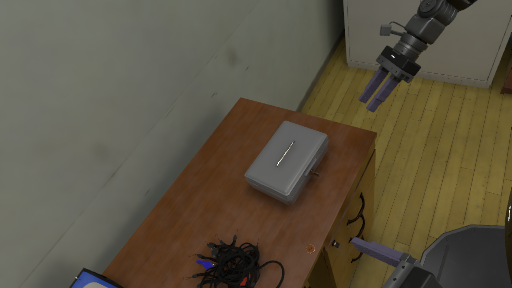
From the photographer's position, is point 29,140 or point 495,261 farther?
point 495,261

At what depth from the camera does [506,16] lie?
1594mm

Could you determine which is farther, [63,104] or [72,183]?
[72,183]

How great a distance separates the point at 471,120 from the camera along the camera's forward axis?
1.845m

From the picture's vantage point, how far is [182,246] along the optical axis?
985 millimetres

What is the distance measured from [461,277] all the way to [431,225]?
15.74 inches

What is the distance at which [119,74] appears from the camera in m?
0.976

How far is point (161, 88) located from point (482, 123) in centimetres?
176.8

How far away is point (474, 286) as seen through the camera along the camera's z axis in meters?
1.150

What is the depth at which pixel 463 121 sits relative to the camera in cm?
185.5

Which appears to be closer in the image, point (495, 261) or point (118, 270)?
point (118, 270)

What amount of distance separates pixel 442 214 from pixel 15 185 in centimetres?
172.7

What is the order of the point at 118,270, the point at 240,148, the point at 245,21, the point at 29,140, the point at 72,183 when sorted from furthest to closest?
the point at 245,21 → the point at 240,148 → the point at 118,270 → the point at 72,183 → the point at 29,140

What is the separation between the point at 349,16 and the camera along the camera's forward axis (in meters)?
2.061

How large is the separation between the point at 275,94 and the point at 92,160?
113.8 cm

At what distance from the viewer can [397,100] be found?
207.7 centimetres

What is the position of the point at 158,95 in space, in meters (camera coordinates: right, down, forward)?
(-0.345, -0.171, 1.125)

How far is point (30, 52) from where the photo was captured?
0.762m

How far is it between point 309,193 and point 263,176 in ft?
0.502

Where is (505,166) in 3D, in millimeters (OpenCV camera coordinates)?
(1280, 115, 1633)

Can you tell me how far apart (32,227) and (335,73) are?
2.084 meters

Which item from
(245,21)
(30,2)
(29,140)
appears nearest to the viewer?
(30,2)

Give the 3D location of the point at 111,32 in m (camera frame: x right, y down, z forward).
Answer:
(-0.419, -0.323, 0.922)
